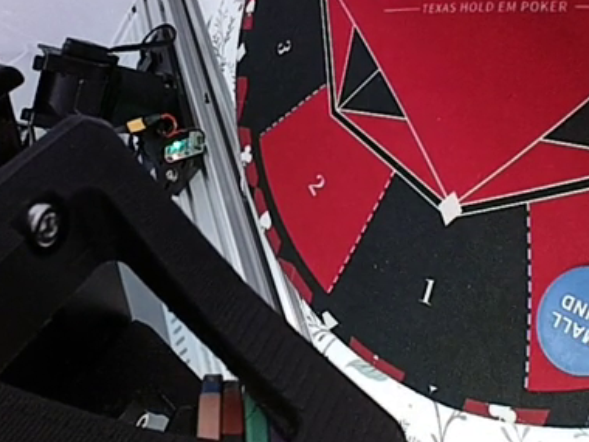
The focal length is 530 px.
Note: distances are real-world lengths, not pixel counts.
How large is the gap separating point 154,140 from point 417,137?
299mm

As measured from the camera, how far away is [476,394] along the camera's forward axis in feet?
0.812

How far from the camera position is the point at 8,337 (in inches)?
2.76

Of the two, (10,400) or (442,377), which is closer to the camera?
(10,400)

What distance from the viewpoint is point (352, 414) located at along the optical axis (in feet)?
0.229

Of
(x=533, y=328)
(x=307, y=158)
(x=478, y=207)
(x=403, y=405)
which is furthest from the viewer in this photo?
(x=307, y=158)

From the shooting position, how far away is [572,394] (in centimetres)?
20.9

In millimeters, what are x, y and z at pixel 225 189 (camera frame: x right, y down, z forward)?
(-57, -25, 431)

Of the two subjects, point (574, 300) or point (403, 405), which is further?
point (403, 405)

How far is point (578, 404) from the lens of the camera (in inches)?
8.13

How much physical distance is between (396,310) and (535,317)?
0.275ft

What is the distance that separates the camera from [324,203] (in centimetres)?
34.1

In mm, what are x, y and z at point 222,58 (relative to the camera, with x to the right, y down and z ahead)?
(-64, -146, 455)

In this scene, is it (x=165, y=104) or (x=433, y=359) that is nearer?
(x=433, y=359)

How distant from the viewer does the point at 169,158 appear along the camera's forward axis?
0.485 meters

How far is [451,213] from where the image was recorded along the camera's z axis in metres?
0.269

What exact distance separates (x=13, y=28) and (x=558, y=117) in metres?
0.651

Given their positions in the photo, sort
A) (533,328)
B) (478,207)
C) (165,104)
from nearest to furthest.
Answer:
(533,328) → (478,207) → (165,104)

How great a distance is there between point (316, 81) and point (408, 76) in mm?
81

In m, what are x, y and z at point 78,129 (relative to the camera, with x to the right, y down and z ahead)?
(-0.038, -0.016, 0.087)

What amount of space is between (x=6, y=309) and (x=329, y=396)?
4.9 centimetres

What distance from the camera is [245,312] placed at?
0.251 ft
